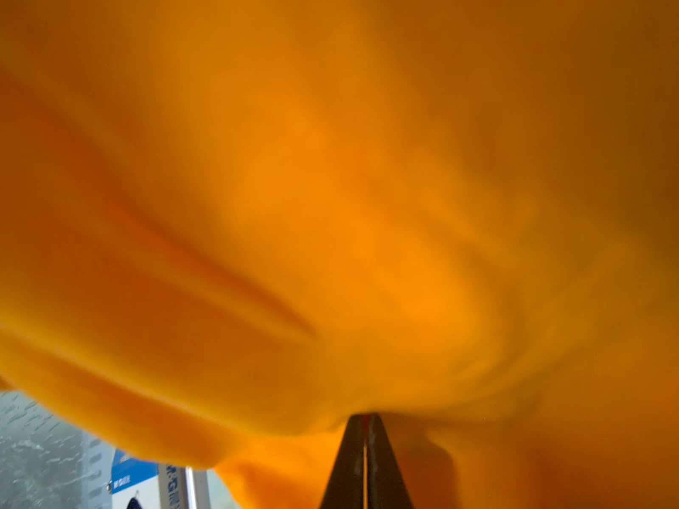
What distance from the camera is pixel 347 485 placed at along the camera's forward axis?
64 millimetres

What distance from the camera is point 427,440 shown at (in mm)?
91

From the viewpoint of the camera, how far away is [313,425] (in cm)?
9.5

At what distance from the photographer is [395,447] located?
0.09 metres

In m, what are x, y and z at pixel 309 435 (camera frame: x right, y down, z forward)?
(-0.010, 0.060, 0.100)

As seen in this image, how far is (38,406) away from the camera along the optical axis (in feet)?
0.99

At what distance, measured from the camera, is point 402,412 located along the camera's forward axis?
0.09 m

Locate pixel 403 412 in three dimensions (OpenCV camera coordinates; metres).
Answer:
(0.021, 0.047, 0.089)

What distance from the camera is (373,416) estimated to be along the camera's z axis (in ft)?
0.29

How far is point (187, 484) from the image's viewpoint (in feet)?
0.58

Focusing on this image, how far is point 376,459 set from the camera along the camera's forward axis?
0.07 meters
